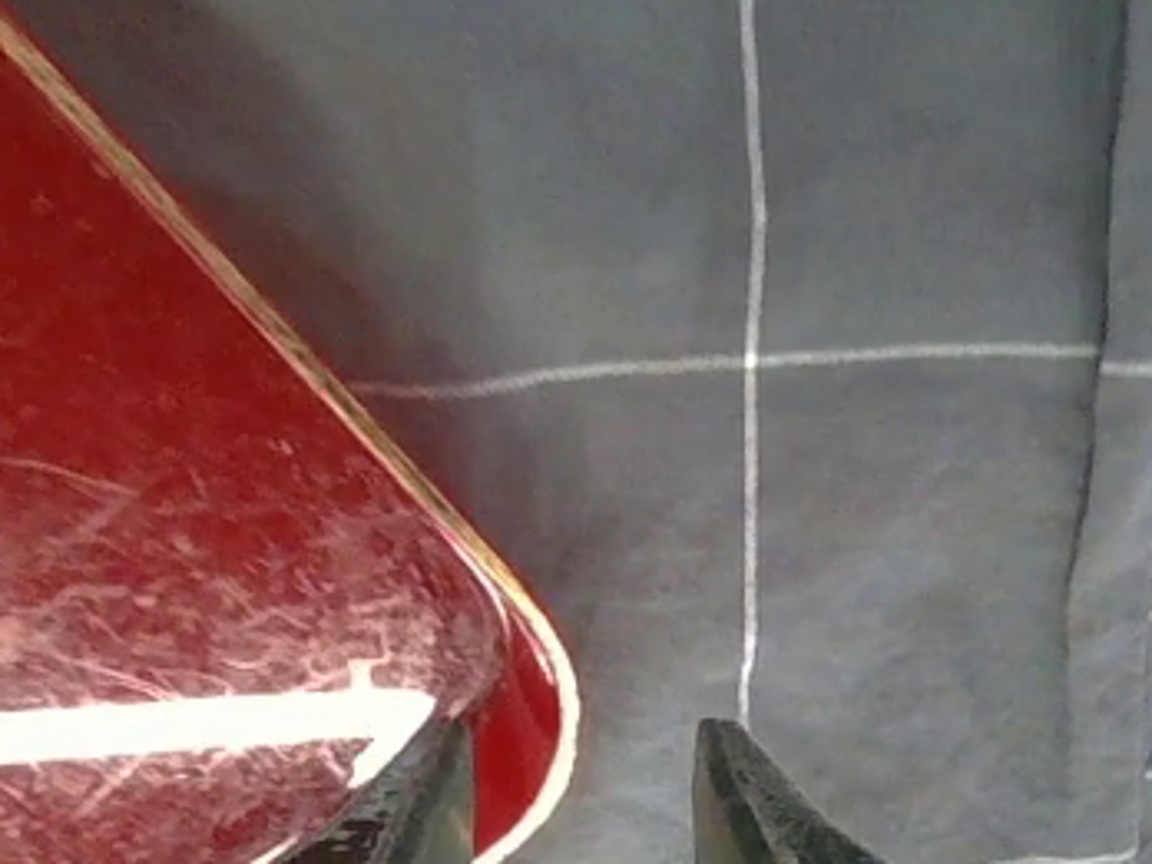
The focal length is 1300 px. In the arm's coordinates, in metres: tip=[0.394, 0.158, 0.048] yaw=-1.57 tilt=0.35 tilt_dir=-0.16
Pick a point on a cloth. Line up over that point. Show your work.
Cloth: pixel (779, 187)
Spot straight below the gripper: (571, 644)
Gap right in the image: about 0.024 m
Gap up in the image: about 0.056 m
Image right, in the arm's axes = (cos(yaw), sin(yaw)) = (cos(-1.57), sin(-1.57)) = (0.001, -1.000)
Image up, in the arm's axes = (-sin(yaw), cos(yaw)) = (1.000, 0.001)
Move = gap right * image right + gap up * image up = 0.024 * (0.001, -1.000) + 0.056 * (1.000, 0.001) = (0.056, -0.024) m
New position = tip + move = (0.394, 0.158) + (0.056, -0.024) = (0.450, 0.134) m
Distance to move = sqrt(0.056^2 + (-0.024)^2) = 0.061 m
Lined up before the move (within 0.02 m)? 0.061 >= 0.02, so no
